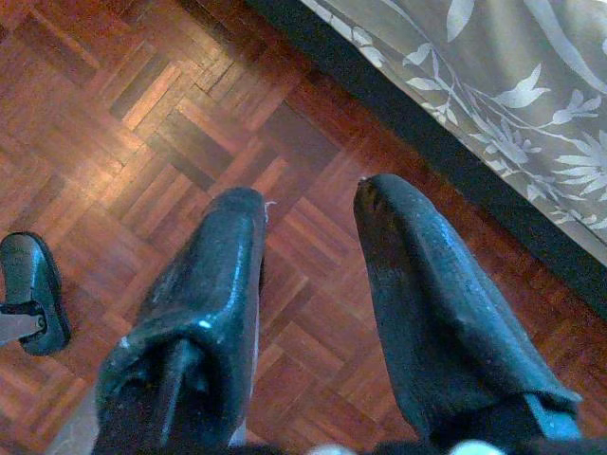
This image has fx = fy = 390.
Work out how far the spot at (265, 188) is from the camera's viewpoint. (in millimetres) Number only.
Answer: 671
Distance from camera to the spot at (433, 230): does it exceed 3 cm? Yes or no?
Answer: Yes
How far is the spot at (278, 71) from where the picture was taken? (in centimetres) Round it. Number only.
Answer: 65
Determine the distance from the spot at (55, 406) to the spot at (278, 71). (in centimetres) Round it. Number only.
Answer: 70
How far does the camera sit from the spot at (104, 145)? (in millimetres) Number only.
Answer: 630
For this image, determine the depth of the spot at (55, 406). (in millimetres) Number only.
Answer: 673
